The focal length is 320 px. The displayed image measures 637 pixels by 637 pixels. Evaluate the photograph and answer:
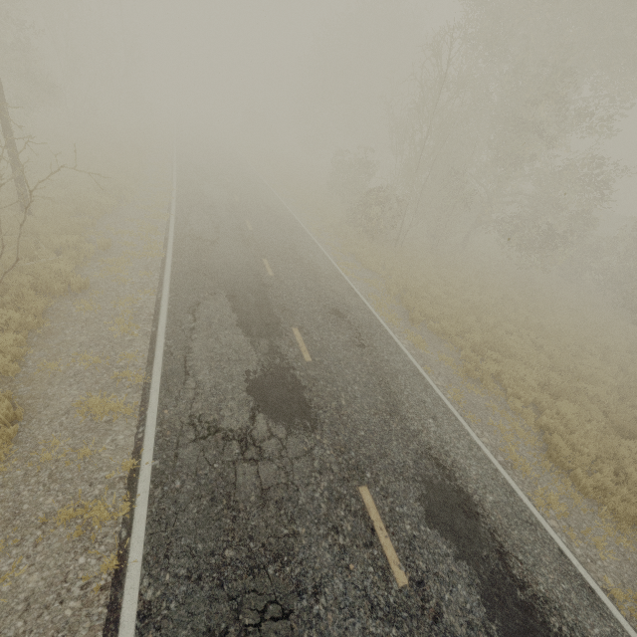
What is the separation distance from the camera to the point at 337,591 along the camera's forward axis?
14.7 feet

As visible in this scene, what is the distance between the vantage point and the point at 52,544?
4.34m

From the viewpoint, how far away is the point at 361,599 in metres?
4.46

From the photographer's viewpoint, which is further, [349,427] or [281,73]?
[281,73]

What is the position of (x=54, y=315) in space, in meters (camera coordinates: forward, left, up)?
(8.00, 6.64, 0.09)

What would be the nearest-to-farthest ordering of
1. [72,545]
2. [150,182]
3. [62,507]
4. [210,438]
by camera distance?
[72,545] < [62,507] < [210,438] < [150,182]

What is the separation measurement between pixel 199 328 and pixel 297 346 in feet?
8.83

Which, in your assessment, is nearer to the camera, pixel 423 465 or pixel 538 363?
pixel 423 465

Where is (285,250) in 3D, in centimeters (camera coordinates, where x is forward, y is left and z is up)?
(1500, 157, 321)

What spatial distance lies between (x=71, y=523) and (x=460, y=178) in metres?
22.7

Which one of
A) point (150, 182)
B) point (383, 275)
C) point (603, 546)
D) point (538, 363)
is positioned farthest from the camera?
point (150, 182)

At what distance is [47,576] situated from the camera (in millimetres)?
4066

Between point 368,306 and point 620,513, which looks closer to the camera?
point 620,513

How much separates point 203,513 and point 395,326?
8887 millimetres

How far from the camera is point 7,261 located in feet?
29.2

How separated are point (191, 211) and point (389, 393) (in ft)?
45.5

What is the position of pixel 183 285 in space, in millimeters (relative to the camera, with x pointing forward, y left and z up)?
(10336, 4377, 1082)

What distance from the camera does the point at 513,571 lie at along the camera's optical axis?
17.5 feet

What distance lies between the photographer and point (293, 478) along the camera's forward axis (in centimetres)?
570

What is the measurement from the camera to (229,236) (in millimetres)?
14695
